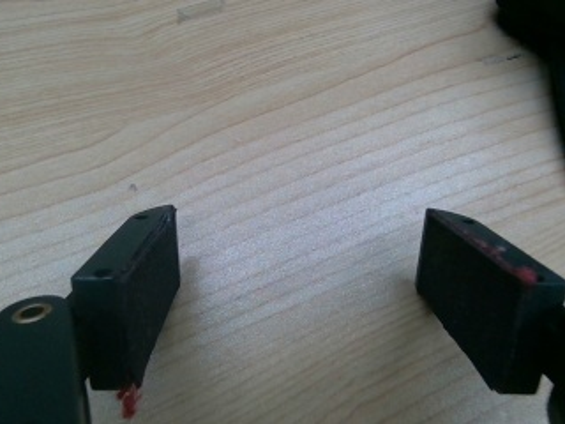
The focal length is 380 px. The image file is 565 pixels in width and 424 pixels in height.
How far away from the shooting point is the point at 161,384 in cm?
9.6

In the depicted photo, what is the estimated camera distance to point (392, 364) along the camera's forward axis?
10.2 cm

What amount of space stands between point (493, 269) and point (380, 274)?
1.74 inches

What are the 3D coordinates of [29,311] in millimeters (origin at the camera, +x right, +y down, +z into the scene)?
(-41, 16, 60)

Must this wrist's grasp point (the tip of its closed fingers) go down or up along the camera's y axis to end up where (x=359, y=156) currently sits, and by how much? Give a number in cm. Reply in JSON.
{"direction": "up", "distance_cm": 2.7}

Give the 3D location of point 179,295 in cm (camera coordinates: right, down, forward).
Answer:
(-2.9, 2.4, 10.8)

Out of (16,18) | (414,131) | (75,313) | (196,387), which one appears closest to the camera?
(75,313)

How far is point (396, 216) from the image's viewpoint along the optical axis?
122mm

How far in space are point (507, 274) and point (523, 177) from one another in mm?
79

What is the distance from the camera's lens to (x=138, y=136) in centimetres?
13.2

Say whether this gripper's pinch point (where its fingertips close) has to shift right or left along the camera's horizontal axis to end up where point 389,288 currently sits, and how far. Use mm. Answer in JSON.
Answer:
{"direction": "right", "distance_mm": 27}

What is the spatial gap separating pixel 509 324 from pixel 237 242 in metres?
0.072

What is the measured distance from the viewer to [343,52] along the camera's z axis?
157 mm

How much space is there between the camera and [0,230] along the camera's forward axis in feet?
0.370

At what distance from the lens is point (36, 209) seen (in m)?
0.117

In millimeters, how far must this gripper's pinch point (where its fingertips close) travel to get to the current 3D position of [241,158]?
35

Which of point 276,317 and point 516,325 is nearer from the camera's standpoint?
point 516,325

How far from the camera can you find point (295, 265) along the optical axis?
0.113 metres

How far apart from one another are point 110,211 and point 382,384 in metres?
0.093

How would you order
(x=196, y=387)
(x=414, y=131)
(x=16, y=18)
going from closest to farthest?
(x=196, y=387)
(x=414, y=131)
(x=16, y=18)

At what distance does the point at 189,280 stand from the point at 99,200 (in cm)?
4.1

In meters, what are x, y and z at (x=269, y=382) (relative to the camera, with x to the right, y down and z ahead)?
(-0.004, 0.044, 0.098)

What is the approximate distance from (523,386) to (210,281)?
76mm

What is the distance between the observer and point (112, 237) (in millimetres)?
76

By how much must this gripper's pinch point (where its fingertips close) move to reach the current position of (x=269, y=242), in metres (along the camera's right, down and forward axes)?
(-0.008, 0.002, 0.002)

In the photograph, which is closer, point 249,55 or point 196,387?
point 196,387

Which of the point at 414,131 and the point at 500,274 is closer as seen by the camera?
the point at 500,274
